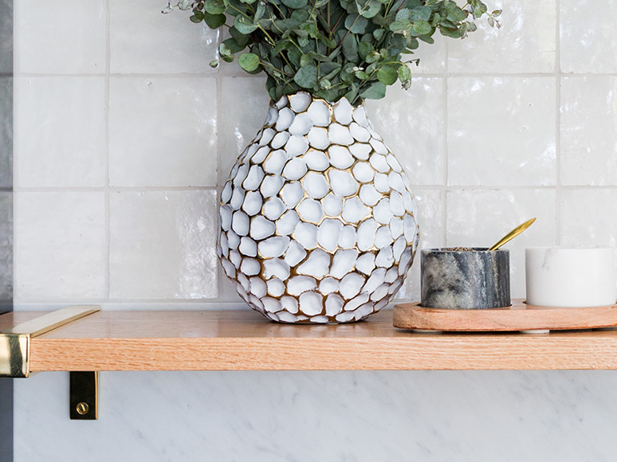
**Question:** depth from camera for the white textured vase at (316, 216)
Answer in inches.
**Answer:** 60.9 in.

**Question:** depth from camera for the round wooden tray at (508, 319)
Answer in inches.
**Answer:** 60.7 in.

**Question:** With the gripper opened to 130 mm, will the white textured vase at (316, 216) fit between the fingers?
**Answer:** No.

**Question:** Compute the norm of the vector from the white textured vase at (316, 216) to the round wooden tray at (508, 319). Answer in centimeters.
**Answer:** 17.8 cm.

